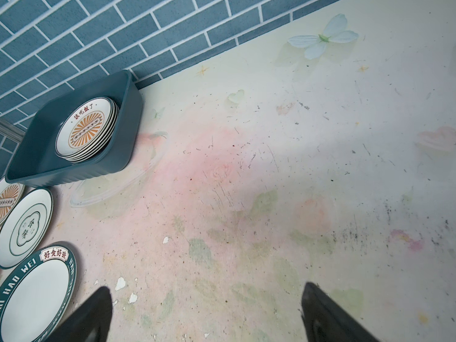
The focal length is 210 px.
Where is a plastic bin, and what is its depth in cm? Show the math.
Pixel: (39, 162)
Opposite edges: (8, 167), (141, 111)
Apparent span = √((141 - 8)² + (167 - 111)²) = 144 px
True span ≈ 35.6 cm
Distance = focal length · true span / apparent span = 210 · 35.6 / 144 = 51.9 cm
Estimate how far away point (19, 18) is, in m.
0.450
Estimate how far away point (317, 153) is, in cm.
30.9
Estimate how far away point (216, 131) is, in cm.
40.4
